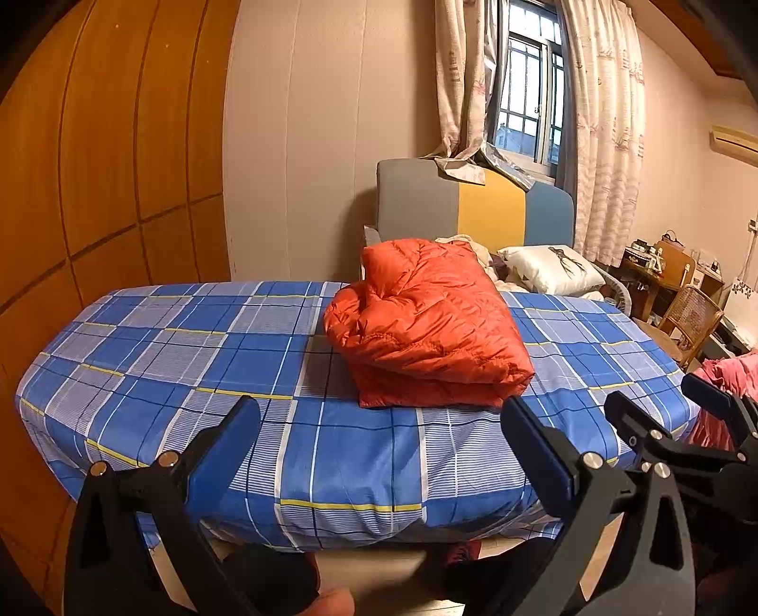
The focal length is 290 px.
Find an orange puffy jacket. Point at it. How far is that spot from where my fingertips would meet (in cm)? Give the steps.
Where the fingertips would meet: pixel (377, 393), depth ≈ 13.1 cm
Orange puffy jacket: pixel (427, 332), depth ≈ 33.9 cm
Forward = object depth - fingertip depth = 33.9 - 13.1 = 20.8 cm
Right of the fingertips ≈ 5.8 cm
Down from the fingertips ≈ -1.8 cm
Distance = sqrt(forward^2 + right^2 + down^2) = sqrt(20.8^2 + 5.8^2 + (-1.8)^2) = 21.7 cm
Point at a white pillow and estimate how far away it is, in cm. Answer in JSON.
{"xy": [535, 264], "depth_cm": 106.5}
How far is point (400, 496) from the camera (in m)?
0.289
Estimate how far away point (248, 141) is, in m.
1.364
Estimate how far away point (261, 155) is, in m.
1.415
